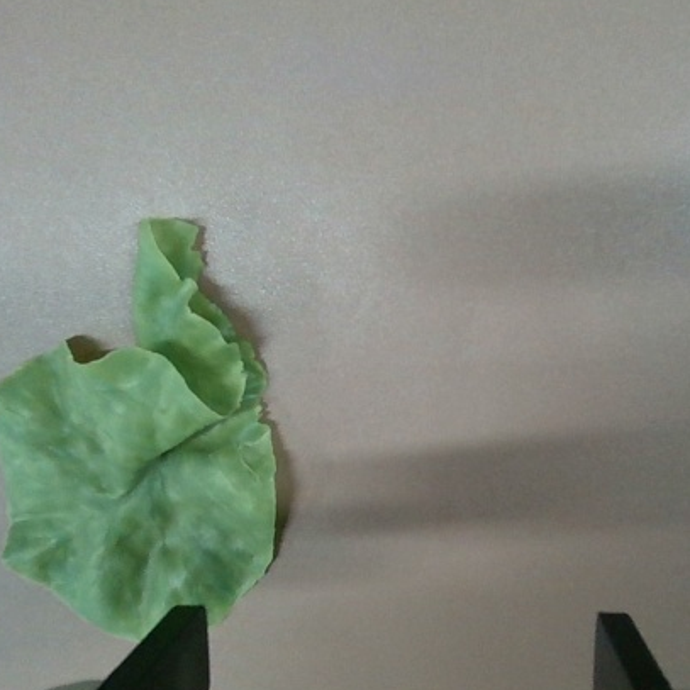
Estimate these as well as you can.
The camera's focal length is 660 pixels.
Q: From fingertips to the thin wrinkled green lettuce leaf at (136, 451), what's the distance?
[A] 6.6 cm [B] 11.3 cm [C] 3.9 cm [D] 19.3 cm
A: [B]
